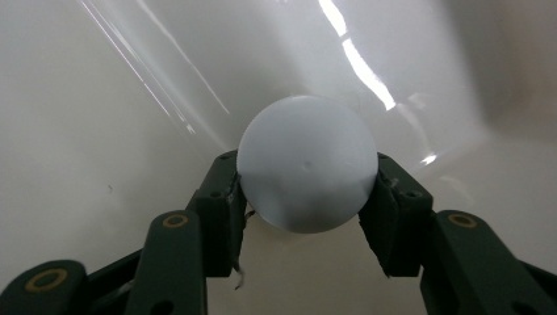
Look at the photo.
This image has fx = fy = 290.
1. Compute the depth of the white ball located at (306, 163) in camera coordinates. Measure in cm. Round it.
Approx. 8 cm
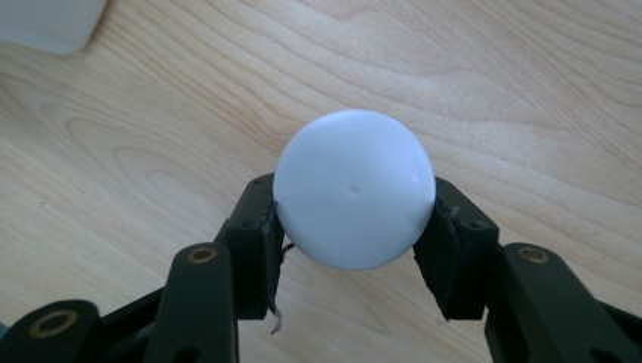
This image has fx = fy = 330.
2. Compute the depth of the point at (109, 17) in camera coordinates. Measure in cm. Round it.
Approx. 16 cm
